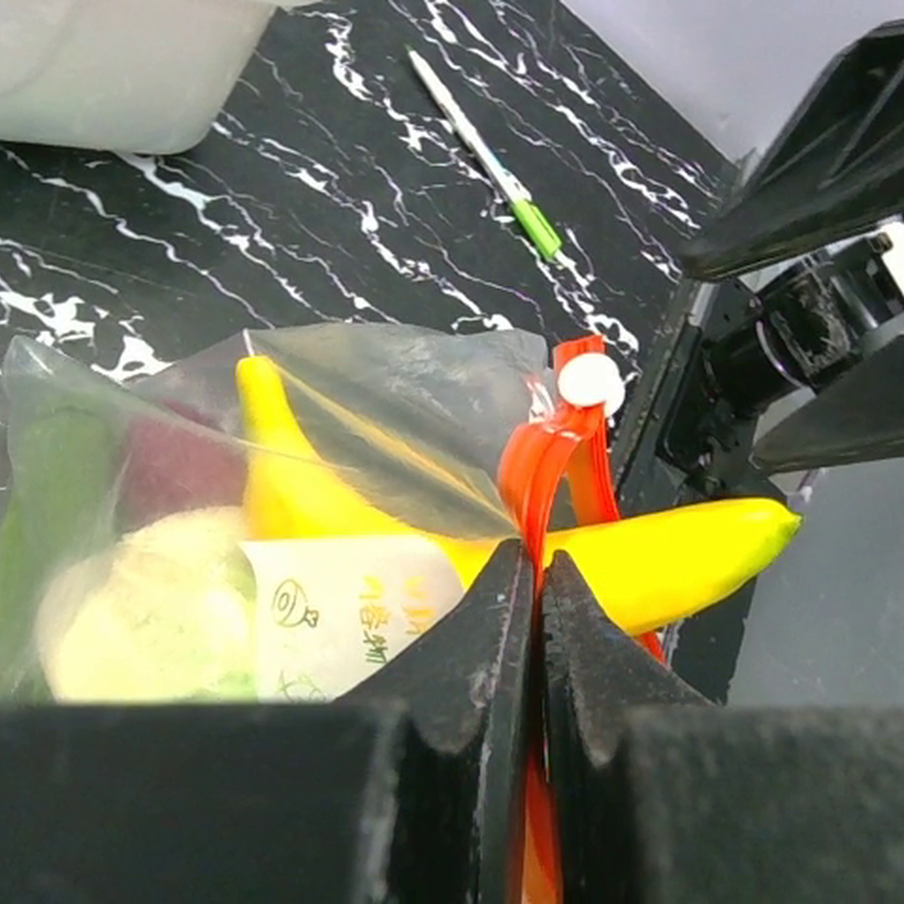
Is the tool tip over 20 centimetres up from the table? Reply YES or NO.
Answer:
YES
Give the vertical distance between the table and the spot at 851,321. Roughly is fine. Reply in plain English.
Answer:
The spot at 851,321 is 13 centimetres above the table.
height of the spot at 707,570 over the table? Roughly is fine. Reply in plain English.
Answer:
Measured up from the table, the spot at 707,570 is at 23 centimetres.
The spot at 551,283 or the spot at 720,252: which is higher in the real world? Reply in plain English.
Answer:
The one that's higher is the spot at 720,252.
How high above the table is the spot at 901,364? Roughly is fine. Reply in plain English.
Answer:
The spot at 901,364 is 25 centimetres above the table.
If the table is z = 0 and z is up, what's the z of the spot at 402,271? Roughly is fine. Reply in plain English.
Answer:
Measured up from the table, the spot at 402,271 is at 0 centimetres.
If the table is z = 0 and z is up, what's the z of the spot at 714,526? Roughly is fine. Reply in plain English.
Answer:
Relative to the table, the height of the spot at 714,526 is 23 centimetres.
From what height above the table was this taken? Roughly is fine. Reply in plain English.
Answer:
The lens's height over the table is 37 centimetres.
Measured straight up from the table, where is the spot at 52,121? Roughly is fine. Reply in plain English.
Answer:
The spot at 52,121 is 3 centimetres above the table.
